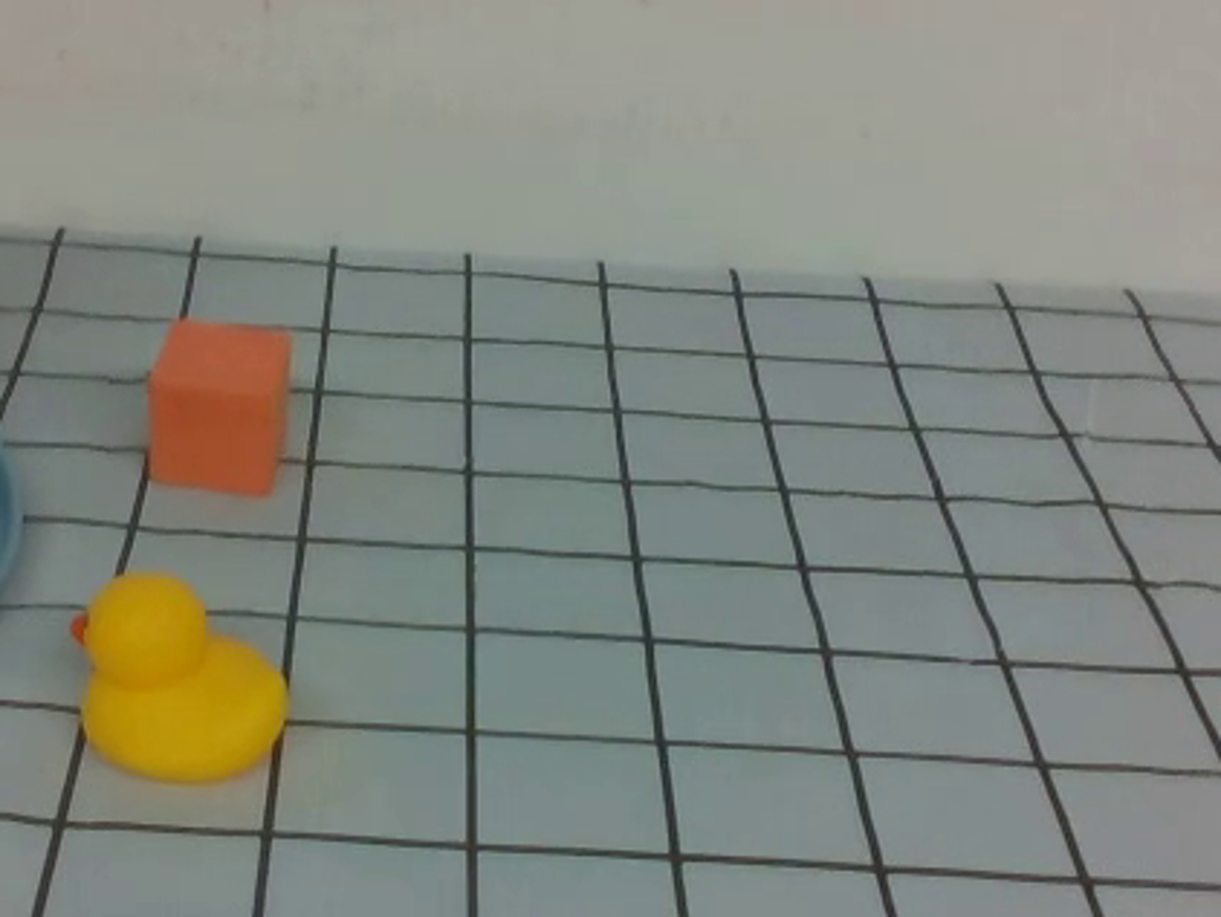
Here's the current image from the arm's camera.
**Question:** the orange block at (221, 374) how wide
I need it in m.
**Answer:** About 0.034 m across.

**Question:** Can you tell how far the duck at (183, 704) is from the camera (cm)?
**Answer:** I'd estimate 38.3 cm.

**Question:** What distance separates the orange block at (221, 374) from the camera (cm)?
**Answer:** The depth is 45.3 cm.

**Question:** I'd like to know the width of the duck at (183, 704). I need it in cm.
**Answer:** Roughly 5.0 cm.

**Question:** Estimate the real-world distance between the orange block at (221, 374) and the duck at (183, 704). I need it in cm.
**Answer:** About 11.0 cm.

